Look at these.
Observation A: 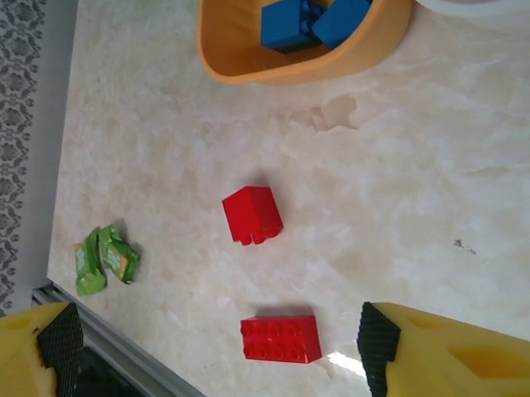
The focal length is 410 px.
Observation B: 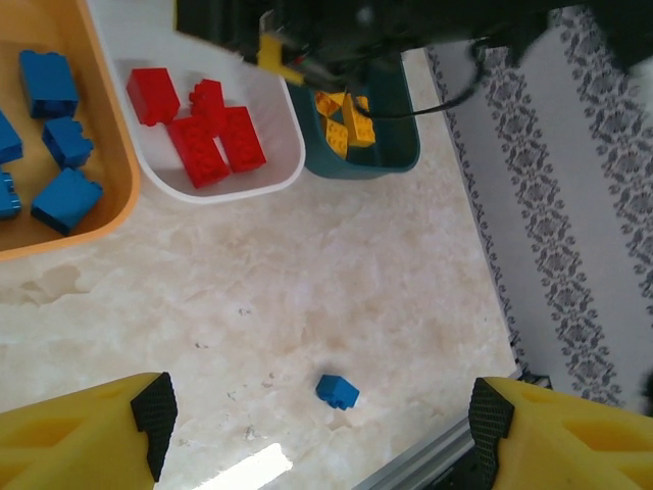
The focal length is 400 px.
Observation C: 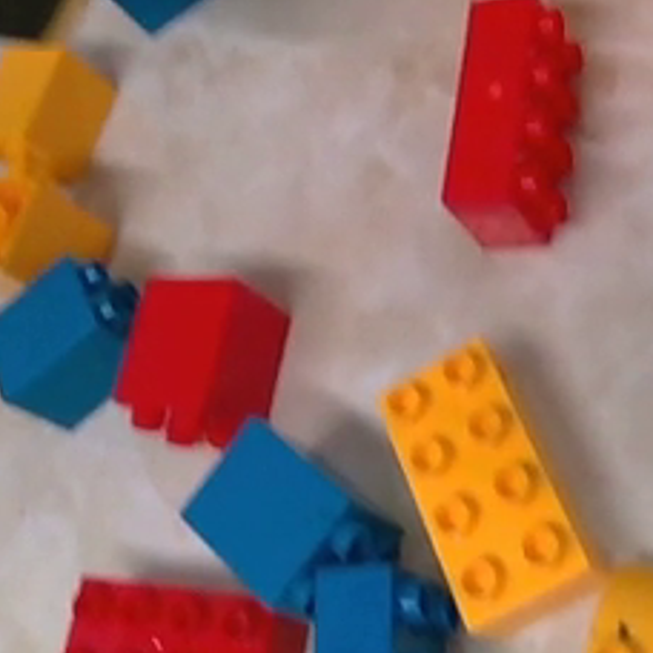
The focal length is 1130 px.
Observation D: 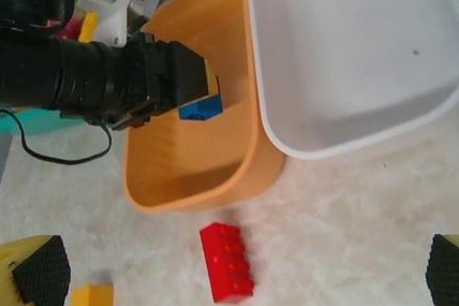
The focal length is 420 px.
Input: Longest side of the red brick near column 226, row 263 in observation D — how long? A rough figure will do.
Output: 6cm
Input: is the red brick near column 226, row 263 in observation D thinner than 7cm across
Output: Yes
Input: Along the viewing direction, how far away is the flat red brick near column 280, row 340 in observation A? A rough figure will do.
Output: 31cm
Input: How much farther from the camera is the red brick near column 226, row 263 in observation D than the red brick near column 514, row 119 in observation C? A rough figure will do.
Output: 6cm
